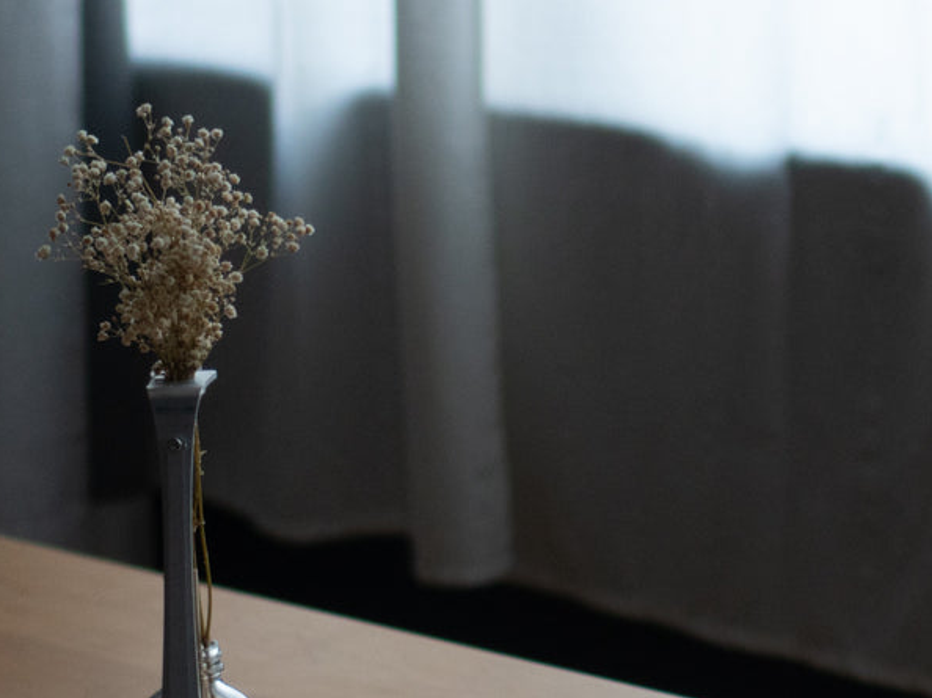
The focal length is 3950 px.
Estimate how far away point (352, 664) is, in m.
2.252
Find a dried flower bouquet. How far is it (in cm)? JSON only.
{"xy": [167, 237], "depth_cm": 176.7}
